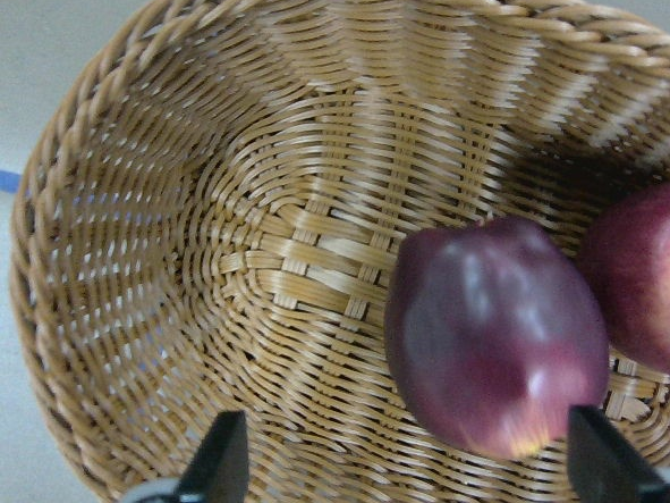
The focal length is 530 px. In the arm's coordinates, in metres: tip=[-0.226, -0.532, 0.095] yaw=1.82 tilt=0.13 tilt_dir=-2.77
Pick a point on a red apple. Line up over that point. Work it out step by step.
Red apple: pixel (651, 259)
Going straight down, the gripper lands at: (399, 393)
Error right in the picture ≈ 0.087 m
Error up in the picture ≈ 0.046 m
Picture right, in the arm's axes = (cos(yaw), sin(yaw)) = (cos(1.82), sin(1.82)) = (-0.247, 0.969)
Picture up, in the arm's axes = (-sin(yaw), cos(yaw)) = (-0.969, -0.247)
Move = error right * picture right + error up * picture up = 0.087 * (-0.247, 0.969) + 0.046 * (-0.969, -0.247) = (-0.066, 0.073) m
Target = tip + move = (-0.226, -0.532) + (-0.066, 0.073) = (-0.292, -0.459) m
Distance to move = sqrt((-0.066)^2 + 0.073^2) = 0.098 m
Lined up to begin with (within 0.02 m)? 0.098 >= 0.02, so no
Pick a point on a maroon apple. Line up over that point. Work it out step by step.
Maroon apple: pixel (497, 337)
Going straight down, the gripper lands at: (399, 393)
Error right in the picture ≈ 0.031 m
Error up in the picture ≈ 0.022 m
Picture right, in the arm's axes = (cos(yaw), sin(yaw)) = (cos(1.82), sin(1.82)) = (-0.247, 0.969)
Picture up, in the arm's axes = (-sin(yaw), cos(yaw)) = (-0.969, -0.247)
Move = error right * picture right + error up * picture up = 0.031 * (-0.247, 0.969) + 0.022 * (-0.969, -0.247) = (-0.029, 0.025) m
Target = tip + move = (-0.226, -0.532) + (-0.029, 0.025) = (-0.255, -0.507) m
Distance to move = sqrt((-0.029)^2 + 0.025^2) = 0.038 m
Lined up to begin with (within 0.02 m)? 0.038 >= 0.02, so no
